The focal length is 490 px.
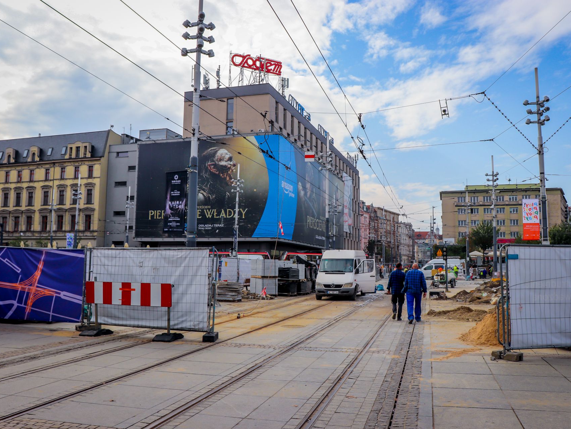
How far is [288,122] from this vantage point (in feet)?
207

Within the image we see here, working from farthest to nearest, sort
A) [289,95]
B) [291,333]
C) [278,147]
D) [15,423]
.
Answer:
[289,95], [278,147], [291,333], [15,423]

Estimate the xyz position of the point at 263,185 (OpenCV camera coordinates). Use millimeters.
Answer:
(-2419, -3185, 53935)

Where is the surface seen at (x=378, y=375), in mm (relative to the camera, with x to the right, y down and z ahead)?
(1416, 2440, 7434)

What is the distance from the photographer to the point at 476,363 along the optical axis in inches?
314

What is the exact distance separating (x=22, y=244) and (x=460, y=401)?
3730cm

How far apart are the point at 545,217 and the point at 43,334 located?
19.2 meters

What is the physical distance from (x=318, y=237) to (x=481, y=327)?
185ft

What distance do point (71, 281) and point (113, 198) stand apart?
189 ft

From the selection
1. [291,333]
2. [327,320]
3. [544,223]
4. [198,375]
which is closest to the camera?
[198,375]

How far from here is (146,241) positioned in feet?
202

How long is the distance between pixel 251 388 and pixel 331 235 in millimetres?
61065

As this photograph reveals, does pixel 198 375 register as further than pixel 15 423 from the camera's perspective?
Yes

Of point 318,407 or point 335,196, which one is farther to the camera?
point 335,196

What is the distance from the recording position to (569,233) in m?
58.7

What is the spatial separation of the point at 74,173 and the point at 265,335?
6247 cm

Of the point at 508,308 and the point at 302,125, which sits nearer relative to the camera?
the point at 508,308

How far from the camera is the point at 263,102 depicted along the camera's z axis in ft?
189

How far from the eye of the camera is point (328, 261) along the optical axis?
24446 mm

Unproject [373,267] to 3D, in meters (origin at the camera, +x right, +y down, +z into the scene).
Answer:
(5.07, 3.05, 28.14)

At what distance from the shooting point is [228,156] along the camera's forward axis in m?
54.9

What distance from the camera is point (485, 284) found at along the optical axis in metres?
31.7

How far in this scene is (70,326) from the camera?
1245cm
